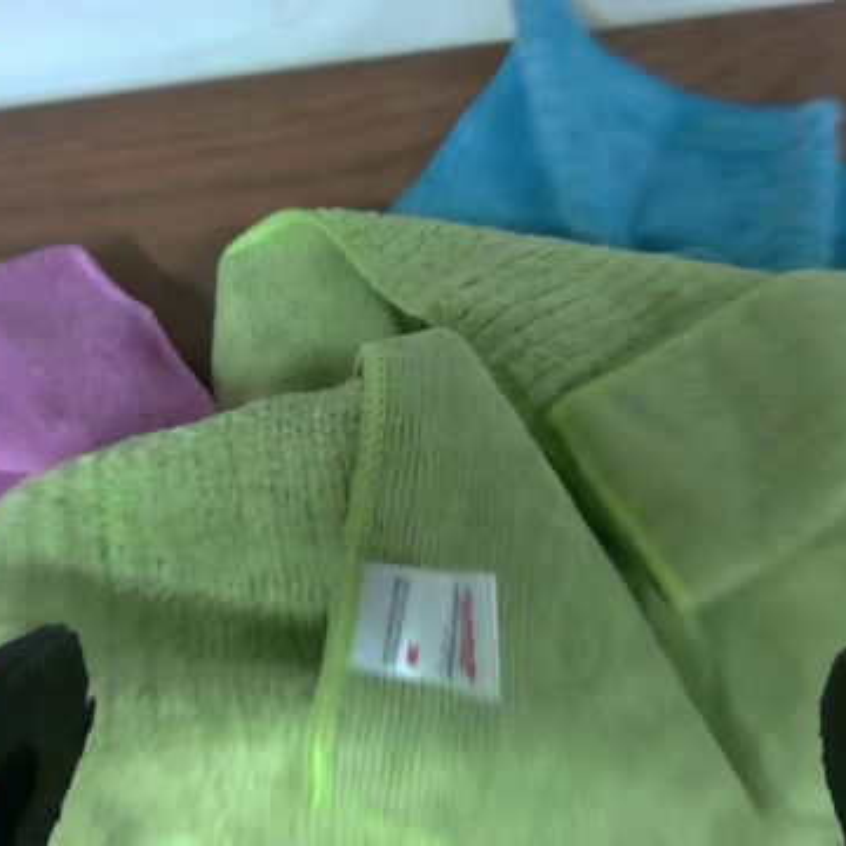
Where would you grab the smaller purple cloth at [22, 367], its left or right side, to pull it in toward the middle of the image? right
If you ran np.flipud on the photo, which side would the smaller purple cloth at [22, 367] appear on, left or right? left
